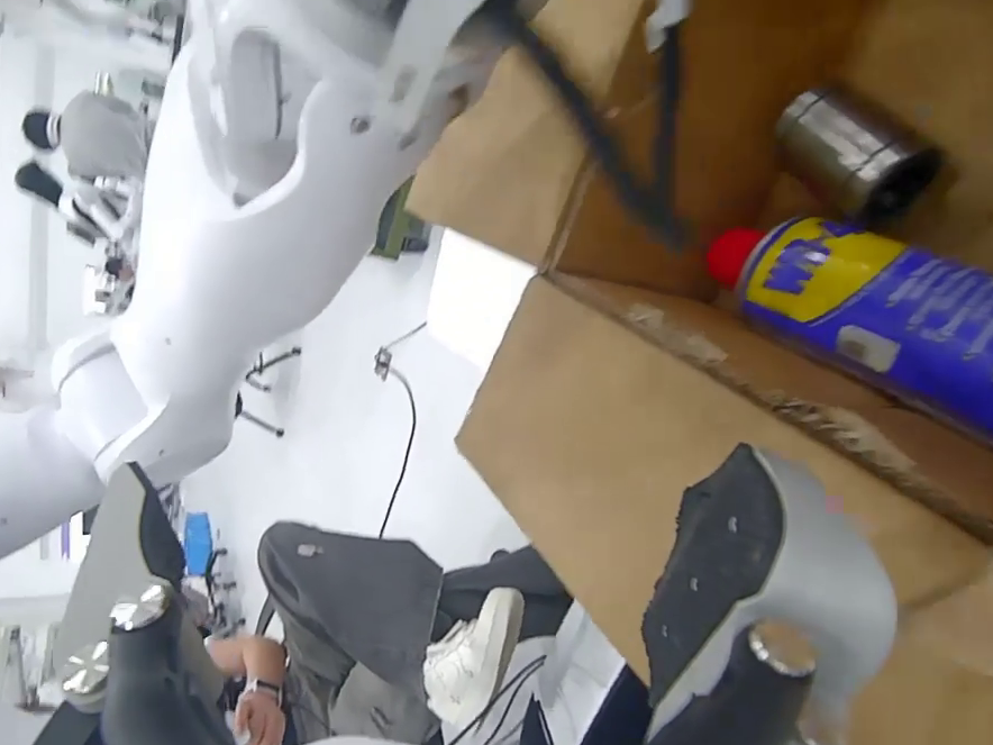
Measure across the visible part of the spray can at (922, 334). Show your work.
Real size ≈ 6.2 cm
Edge pixels: (893, 395), (958, 263)
Size in the image = √((958 − 893)² + (395 − 263)²) = 147 px
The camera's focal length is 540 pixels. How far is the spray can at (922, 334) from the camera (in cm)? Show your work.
Distance = focal length × real size / size in the image = 540 × 6.2 / 147 = 22.8 cm
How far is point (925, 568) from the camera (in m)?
0.150
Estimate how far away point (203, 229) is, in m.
0.195
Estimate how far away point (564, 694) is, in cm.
77.3
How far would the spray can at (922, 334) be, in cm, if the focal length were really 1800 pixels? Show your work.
Distance = focal length × real size / size in the image = 1800 × 6.2 / 147 = 75.9 cm
